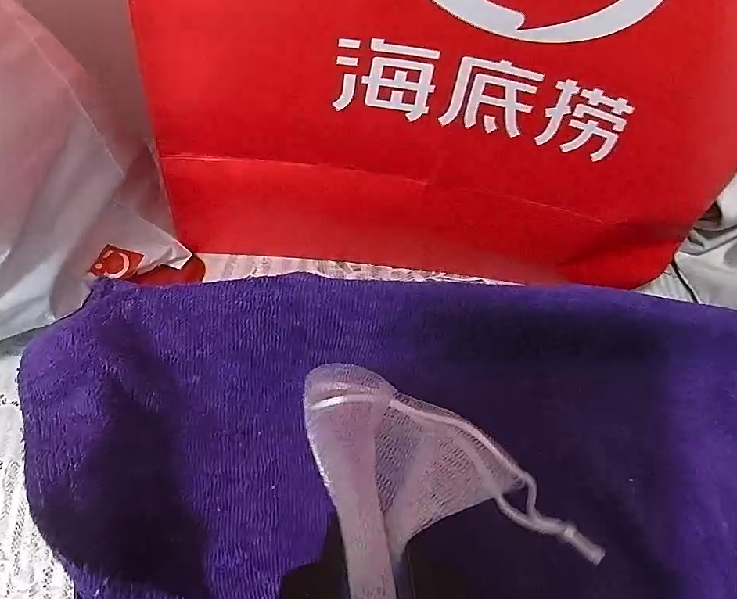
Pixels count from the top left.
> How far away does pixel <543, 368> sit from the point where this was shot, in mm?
175 mm
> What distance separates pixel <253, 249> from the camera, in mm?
202 mm
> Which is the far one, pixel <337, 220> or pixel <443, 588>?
pixel <337, 220>
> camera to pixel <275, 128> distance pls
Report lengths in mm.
155 mm
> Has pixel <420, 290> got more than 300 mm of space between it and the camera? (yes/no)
no
